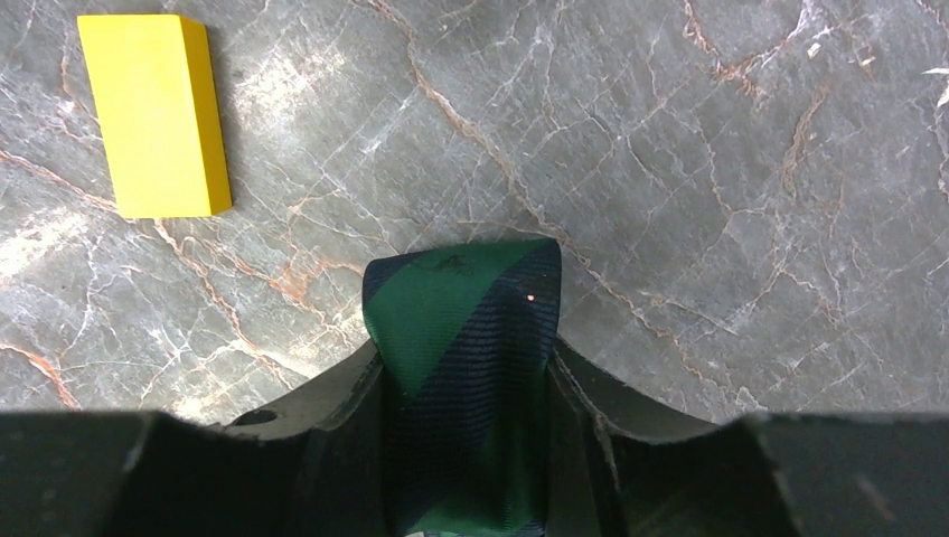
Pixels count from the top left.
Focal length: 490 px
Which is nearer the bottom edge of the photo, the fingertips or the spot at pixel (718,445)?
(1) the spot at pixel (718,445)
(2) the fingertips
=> (1) the spot at pixel (718,445)
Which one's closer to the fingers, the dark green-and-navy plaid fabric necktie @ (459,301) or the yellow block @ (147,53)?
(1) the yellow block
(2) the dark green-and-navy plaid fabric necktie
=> (2) the dark green-and-navy plaid fabric necktie
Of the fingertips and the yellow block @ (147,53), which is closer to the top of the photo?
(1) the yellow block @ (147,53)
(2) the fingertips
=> (1) the yellow block @ (147,53)
